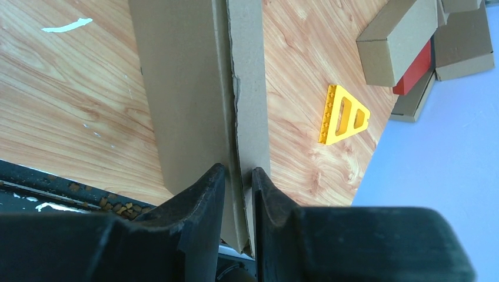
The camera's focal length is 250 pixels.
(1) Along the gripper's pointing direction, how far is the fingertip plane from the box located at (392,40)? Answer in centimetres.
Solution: 29.1
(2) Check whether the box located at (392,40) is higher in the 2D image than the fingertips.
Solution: yep
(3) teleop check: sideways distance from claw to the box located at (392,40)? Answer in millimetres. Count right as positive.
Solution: 234
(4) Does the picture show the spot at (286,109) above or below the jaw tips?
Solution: above
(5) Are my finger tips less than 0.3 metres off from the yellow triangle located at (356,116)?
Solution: nope
